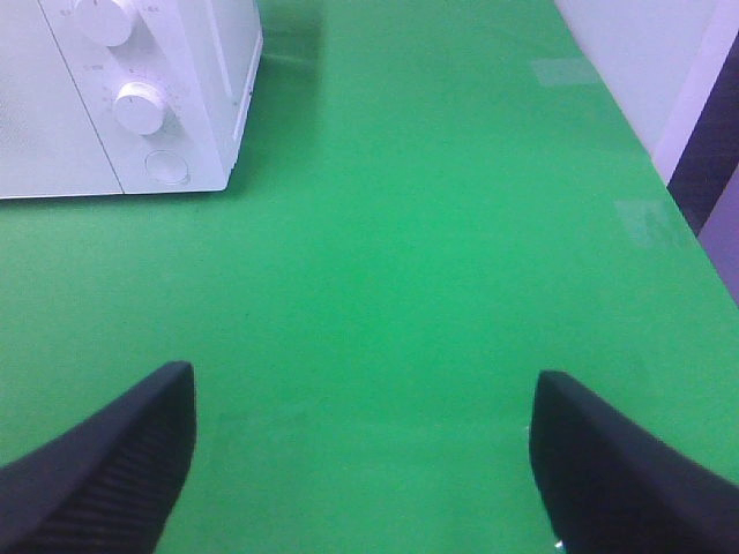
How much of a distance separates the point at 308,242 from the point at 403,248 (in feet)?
0.262

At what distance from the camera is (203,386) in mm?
393

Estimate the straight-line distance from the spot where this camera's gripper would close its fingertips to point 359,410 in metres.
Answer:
0.266

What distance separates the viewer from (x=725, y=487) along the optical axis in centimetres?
8.0

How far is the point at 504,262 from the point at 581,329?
0.263ft

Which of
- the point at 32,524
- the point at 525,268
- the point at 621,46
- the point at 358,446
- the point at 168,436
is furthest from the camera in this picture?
the point at 621,46

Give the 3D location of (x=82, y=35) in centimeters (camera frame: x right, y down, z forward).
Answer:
(-20.0, -15.4, 40.8)

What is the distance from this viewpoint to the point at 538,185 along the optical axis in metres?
0.528

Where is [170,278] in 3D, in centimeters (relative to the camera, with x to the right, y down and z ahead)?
(-15.8, 1.9, 46.2)

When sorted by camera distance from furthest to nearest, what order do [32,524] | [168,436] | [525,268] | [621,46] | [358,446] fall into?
[621,46], [525,268], [358,446], [168,436], [32,524]

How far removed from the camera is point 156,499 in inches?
3.88

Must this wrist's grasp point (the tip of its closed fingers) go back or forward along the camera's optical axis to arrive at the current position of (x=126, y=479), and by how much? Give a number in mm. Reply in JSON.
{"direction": "back", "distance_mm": 34}

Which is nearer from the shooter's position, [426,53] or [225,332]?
[225,332]

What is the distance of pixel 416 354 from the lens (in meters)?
0.405

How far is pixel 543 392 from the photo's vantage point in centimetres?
12.0

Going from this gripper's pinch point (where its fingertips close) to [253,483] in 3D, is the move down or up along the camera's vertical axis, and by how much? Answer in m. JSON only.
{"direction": "down", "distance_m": 0.105}

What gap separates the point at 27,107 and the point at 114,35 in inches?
4.52

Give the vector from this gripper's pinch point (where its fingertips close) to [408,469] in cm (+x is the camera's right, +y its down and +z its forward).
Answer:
(2.4, 9.8, 22.9)

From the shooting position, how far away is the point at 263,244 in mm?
486

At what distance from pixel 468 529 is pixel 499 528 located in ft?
0.057

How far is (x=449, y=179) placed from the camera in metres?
0.538

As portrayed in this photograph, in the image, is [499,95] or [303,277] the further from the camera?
[499,95]

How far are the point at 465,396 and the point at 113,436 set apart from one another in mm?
321

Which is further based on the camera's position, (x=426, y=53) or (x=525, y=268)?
(x=426, y=53)

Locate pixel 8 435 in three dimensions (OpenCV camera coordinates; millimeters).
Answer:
(-231, 116, 374)

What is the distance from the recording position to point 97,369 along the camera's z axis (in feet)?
1.330
